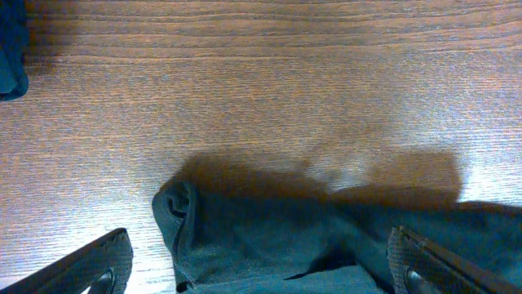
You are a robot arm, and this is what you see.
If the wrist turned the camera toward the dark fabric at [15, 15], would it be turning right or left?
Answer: Left.
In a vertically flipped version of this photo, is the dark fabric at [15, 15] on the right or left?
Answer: Left.
